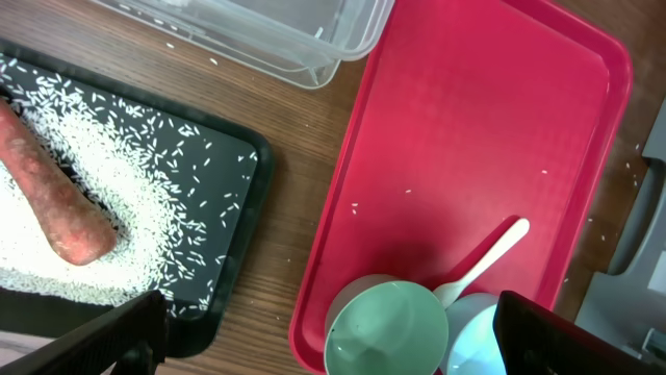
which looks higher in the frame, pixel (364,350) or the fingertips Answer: the fingertips
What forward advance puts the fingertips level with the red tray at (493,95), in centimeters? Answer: around 27.8 centimeters
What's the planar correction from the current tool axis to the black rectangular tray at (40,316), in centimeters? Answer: left 21.8 centimeters / down 12.3 centimeters
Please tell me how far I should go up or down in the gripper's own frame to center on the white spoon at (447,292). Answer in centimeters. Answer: down 18.0 centimeters
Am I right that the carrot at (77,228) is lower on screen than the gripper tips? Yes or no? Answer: no
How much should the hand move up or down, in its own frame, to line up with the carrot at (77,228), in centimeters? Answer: down 5.4 centimeters
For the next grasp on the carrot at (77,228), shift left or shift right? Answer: left
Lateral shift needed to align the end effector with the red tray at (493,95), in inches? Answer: right 6.4 inches
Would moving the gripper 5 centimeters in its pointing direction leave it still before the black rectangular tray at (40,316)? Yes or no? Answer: yes
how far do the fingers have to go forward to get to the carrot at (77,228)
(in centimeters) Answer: around 12.4 centimeters
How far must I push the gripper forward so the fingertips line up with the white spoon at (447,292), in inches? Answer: around 7.8 inches
